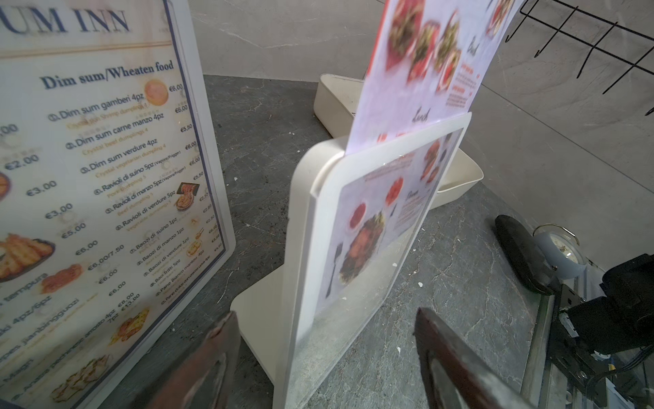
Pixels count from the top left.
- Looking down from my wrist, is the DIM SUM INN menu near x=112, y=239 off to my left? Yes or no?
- yes
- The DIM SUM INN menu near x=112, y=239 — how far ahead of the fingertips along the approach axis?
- ~0.047 meters
